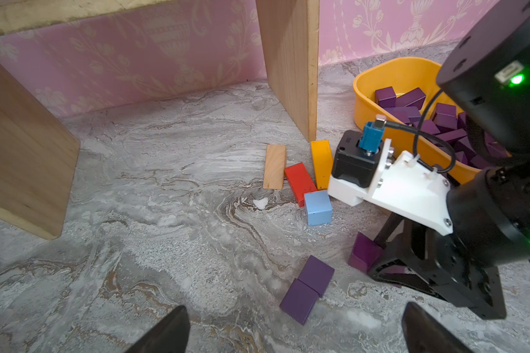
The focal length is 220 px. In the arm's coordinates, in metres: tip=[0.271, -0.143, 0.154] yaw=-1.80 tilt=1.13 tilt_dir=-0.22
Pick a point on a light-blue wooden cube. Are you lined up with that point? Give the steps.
Light-blue wooden cube: at (319, 210)
Going straight down, the gripper lands at: (300, 344)
Offset right in the image ≈ 0.025 m
Offset up in the image ≈ 0.122 m
Image right, in the arm's axes = (cos(yaw), sin(yaw)) = (cos(-1.80), sin(-1.80)) = (-0.227, -0.974)
Image up, in the arm's axes = (-sin(yaw), cos(yaw)) = (0.974, -0.227)
Move = offset right × image right + offset up × image up = 0.025 × (-0.227, -0.974) + 0.122 × (0.974, -0.227) = (0.113, -0.052) m
Target = tip + move = (0.271, -0.143) + (0.113, -0.052) = (0.384, -0.195) m
Length of the move = √(0.113² + (-0.052)²) = 0.124 m
Lined up (within 0.02 m)? 0.124 ≥ 0.02, so no
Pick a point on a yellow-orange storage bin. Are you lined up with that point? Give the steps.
Yellow-orange storage bin: at (405, 73)
Going straight down, the gripper lands at: (300, 344)
Offset right in the image ≈ 0.198 m
Offset up in the image ≈ 0.378 m
Image right, in the arm's axes = (cos(yaw), sin(yaw)) = (cos(-1.80), sin(-1.80)) = (-0.227, -0.974)
Image up, in the arm's axes = (-sin(yaw), cos(yaw)) = (0.974, -0.227)
Move = offset right × image right + offset up × image up = 0.198 × (-0.227, -0.974) + 0.378 × (0.974, -0.227) = (0.323, -0.279) m
Target = tip + move = (0.271, -0.143) + (0.323, -0.279) = (0.594, -0.422) m
Length of the move = √(0.323² + (-0.279)²) = 0.427 m
Lined up (within 0.02 m)? 0.427 ≥ 0.02, so no
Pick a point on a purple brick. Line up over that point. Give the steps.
Purple brick: at (317, 272)
Going straight down, the gripper lands at: (300, 344)
Offset right in the image ≈ 0.019 m
Offset up in the image ≈ 0.059 m
Image right, in the arm's axes = (cos(yaw), sin(yaw)) = (cos(-1.80), sin(-1.80)) = (-0.227, -0.974)
Image up, in the arm's axes = (-sin(yaw), cos(yaw)) = (0.974, -0.227)
Move = offset right × image right + offset up × image up = 0.019 × (-0.227, -0.974) + 0.059 × (0.974, -0.227) = (0.053, -0.032) m
Target = tip + move = (0.271, -0.143) + (0.053, -0.032) = (0.324, -0.175) m
Length of the move = √(0.053² + (-0.032)²) = 0.062 m
Lined up before moving (within 0.02 m)? 0.062 ≥ 0.02, so no
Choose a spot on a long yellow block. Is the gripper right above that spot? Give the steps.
Long yellow block: at (321, 150)
Going straight down, the gripper lands at: (300, 344)
Offset right in the image ≈ 0.038 m
Offset up in the image ≈ 0.234 m
Image right, in the arm's axes = (cos(yaw), sin(yaw)) = (cos(-1.80), sin(-1.80)) = (-0.227, -0.974)
Image up, in the arm's axes = (-sin(yaw), cos(yaw)) = (0.974, -0.227)
Move = offset right × image right + offset up × image up = 0.038 × (-0.227, -0.974) + 0.234 × (0.974, -0.227) = (0.219, -0.090) m
Target = tip + move = (0.271, -0.143) + (0.219, -0.090) = (0.490, -0.233) m
Length of the move = √(0.219² + (-0.090)²) = 0.237 m
Lined up (within 0.02 m)? 0.237 ≥ 0.02, so no
